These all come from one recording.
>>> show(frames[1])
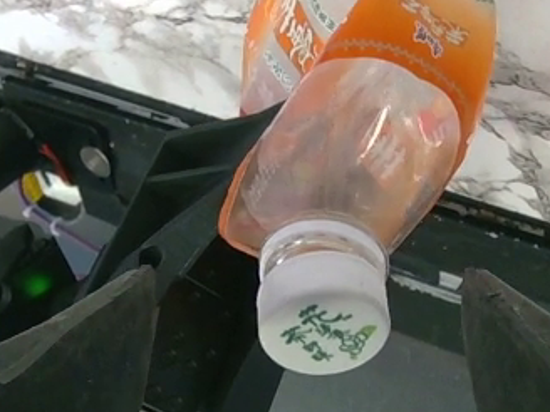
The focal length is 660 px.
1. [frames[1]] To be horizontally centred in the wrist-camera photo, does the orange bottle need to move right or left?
left
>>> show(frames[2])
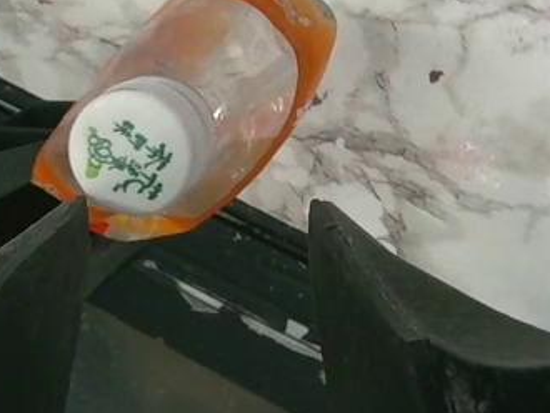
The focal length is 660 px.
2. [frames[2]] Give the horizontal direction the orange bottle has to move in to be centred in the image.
right
